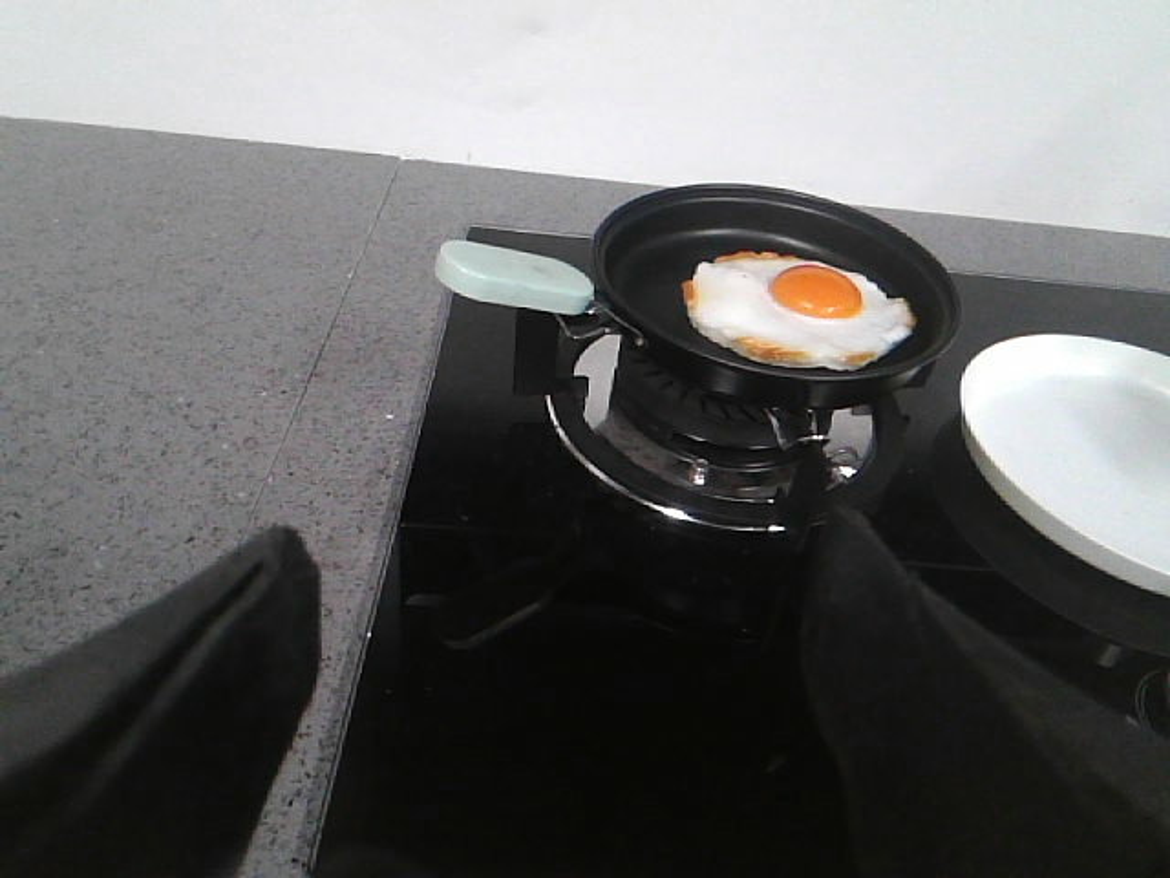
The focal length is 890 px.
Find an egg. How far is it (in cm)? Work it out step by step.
Location: (777, 310)
Opposite edges: (684, 294), (911, 331)
Size in pixels = √((911 - 684)² + (331 - 294)²) = 230 px
True size ≈ 10.3 cm
Distance from the camera = focal length × true size / size in pixels = 890 × 10.3 / 230 = 39.9 cm
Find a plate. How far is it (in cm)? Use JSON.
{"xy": [1066, 412], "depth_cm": 48.0}
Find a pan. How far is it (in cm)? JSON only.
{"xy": [651, 242], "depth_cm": 44.6}
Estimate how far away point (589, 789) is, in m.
0.297
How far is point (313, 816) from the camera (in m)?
0.284
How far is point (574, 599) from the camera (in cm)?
35.8
